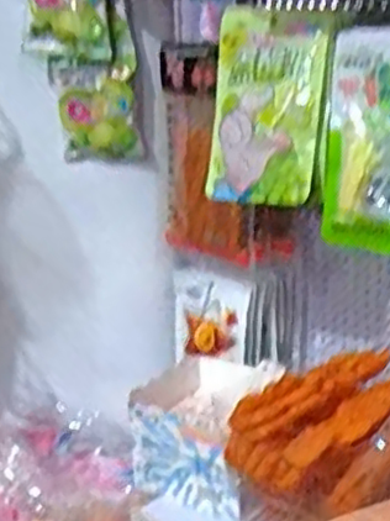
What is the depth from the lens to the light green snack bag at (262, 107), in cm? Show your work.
Edge pixels: (279, 10), (260, 205)
Physical size across the line of sight: about 17.7 cm
Size in the image = sqrt((279 - 260)^2 + (205 - 10)^2) = 196 px
Focal length: about 800 px
Depth = focal length * physical size / size in the image = 800 * 17.7 / 196 = 72.2 cm
